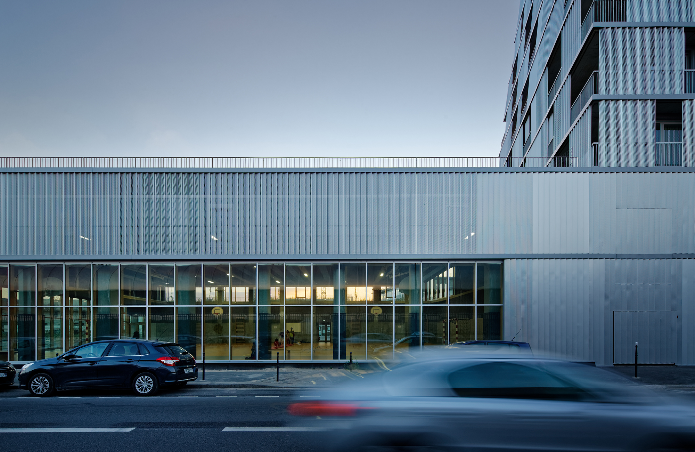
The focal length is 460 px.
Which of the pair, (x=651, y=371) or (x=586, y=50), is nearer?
(x=651, y=371)

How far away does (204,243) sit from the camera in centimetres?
1795

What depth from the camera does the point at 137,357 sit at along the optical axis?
1187cm

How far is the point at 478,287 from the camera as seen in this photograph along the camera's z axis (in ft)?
58.6

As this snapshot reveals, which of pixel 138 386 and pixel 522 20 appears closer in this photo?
pixel 138 386

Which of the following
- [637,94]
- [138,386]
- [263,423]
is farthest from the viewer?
[637,94]

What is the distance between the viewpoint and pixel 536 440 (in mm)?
5141

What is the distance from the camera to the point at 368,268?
1805cm

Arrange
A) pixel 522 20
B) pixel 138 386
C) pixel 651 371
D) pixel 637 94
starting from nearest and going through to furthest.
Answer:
pixel 138 386
pixel 651 371
pixel 637 94
pixel 522 20

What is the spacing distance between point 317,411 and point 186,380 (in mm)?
7936

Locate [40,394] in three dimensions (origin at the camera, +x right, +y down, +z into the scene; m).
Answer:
(-7.87, 4.32, 11.82)

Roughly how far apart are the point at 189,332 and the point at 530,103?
87.9 feet

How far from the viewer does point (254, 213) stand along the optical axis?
59.5 feet

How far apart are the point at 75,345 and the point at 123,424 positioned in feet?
37.1

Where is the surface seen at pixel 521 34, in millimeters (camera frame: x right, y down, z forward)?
(14348, -15750, 37906)

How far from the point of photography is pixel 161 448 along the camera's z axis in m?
7.02

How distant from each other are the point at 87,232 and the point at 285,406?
40.3 feet

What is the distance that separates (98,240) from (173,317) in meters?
4.18

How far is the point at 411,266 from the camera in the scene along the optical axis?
1800 centimetres

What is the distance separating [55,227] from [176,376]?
9896 millimetres

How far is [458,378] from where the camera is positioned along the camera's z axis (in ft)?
18.5

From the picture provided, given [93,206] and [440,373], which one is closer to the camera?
[440,373]

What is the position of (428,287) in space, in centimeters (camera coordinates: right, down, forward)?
(317, 238, 1794)
